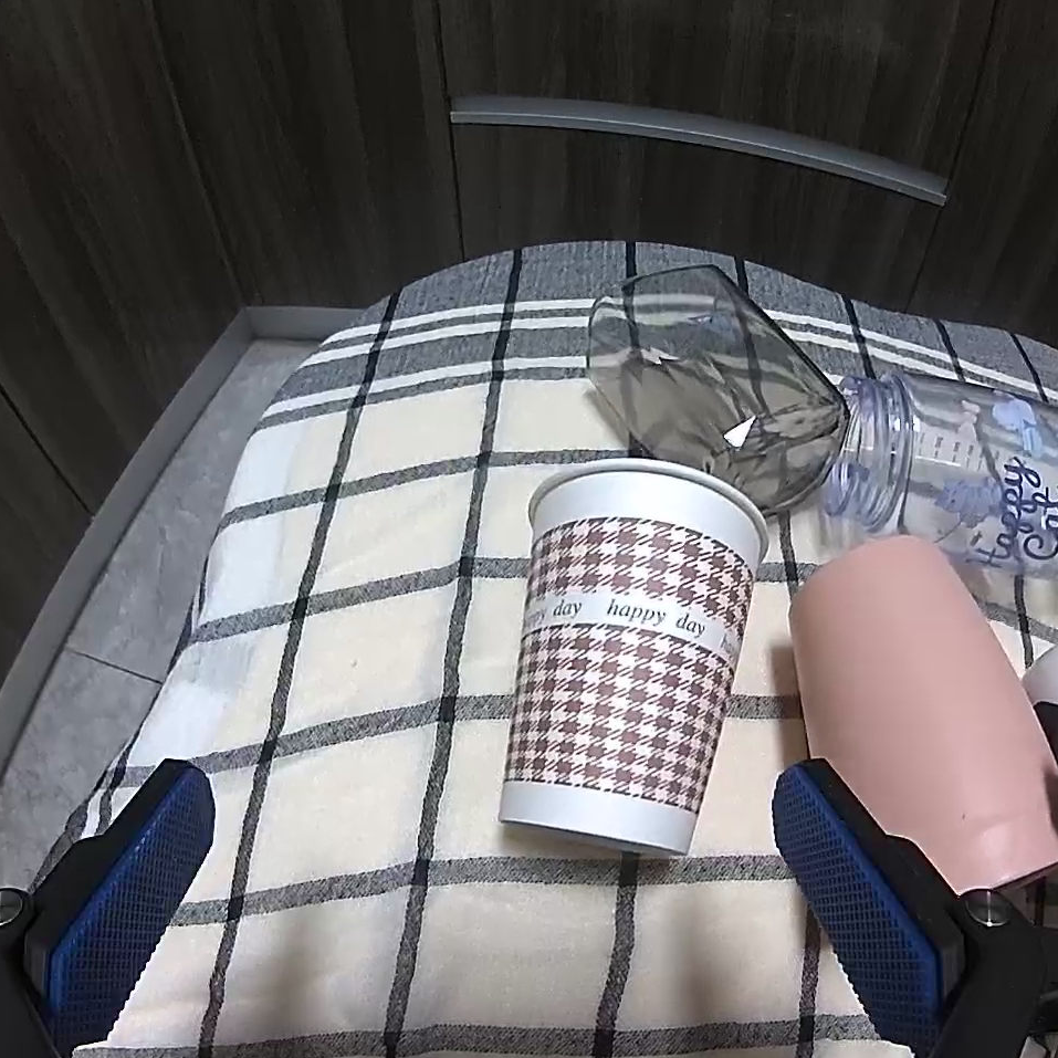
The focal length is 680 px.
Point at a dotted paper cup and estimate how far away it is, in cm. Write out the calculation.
Pixel: (645, 553)
Edges: (523, 628), (733, 676)
Apparent span = √((733 - 523)² + (676 - 628)²) = 215 px
True span ≈ 5.5 cm
Distance = focal length · true span / apparent span = 680 · 5.5 / 215 = 17.4 cm
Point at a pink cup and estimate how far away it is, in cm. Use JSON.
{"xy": [915, 702], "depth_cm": 14.3}
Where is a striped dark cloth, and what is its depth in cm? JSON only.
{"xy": [405, 1027], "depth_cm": 15.7}
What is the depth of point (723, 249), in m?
0.727
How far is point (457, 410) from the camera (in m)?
0.283
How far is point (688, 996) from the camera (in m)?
0.159
